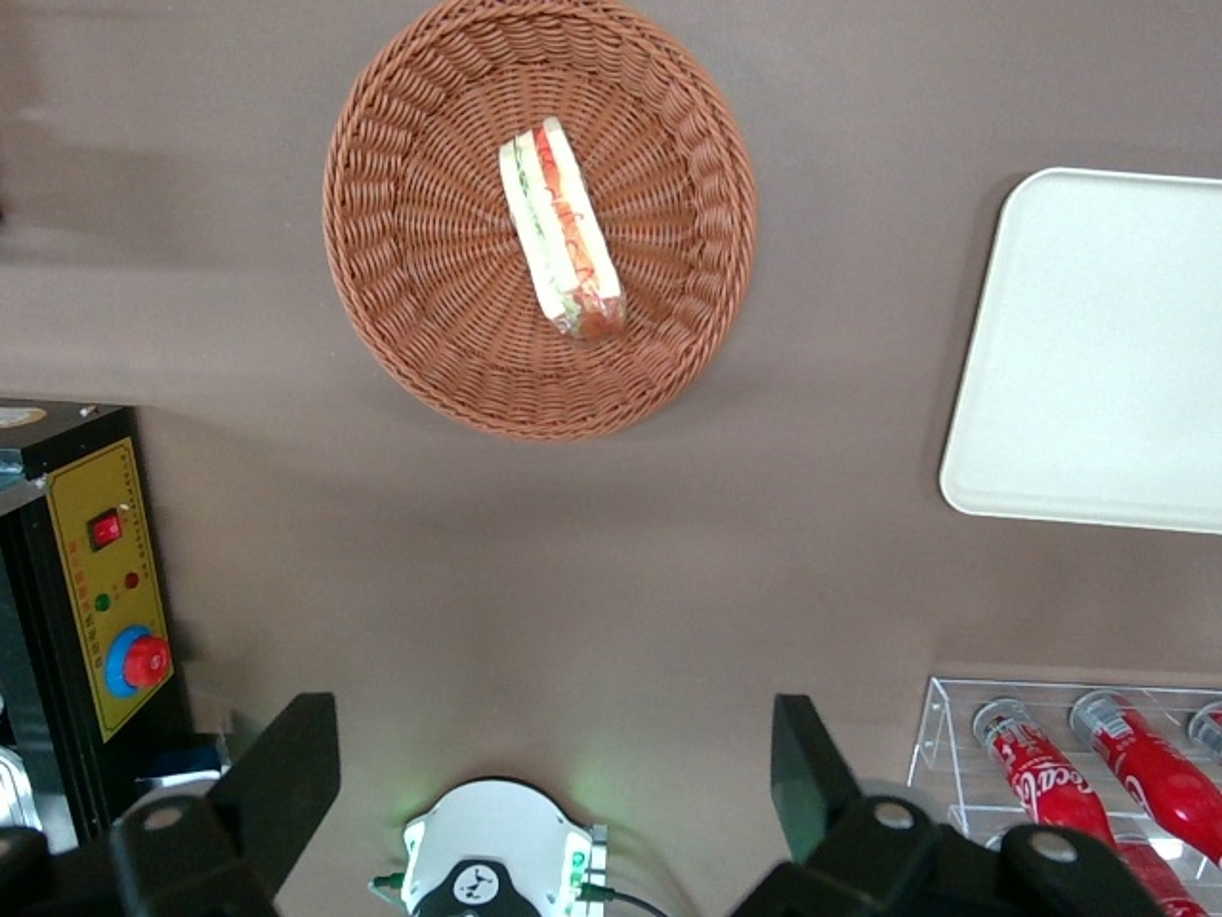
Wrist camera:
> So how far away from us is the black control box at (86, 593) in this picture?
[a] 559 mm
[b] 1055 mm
a
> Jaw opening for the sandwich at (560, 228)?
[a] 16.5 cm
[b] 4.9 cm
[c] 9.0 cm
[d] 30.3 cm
b
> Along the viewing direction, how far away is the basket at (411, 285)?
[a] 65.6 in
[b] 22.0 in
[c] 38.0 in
b
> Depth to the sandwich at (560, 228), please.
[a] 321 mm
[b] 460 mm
b
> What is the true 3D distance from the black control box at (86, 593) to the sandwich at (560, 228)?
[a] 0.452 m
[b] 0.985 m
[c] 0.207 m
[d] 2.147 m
a
